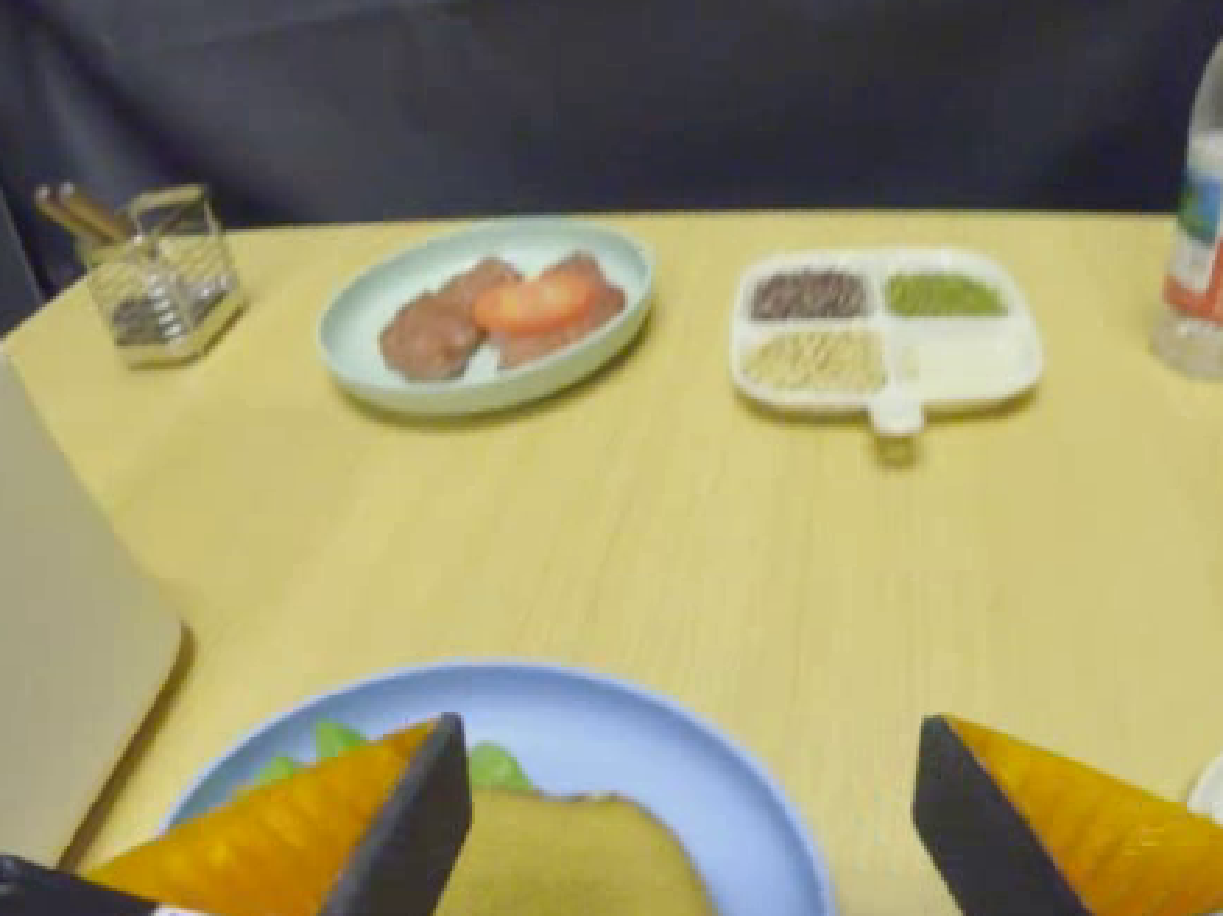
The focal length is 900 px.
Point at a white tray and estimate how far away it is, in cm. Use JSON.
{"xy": [961, 364], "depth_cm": 43.9}
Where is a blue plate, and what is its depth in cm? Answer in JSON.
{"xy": [601, 741], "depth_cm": 24.8}
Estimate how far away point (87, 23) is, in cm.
67.1
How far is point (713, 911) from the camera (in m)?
0.183
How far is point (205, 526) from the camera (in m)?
0.376
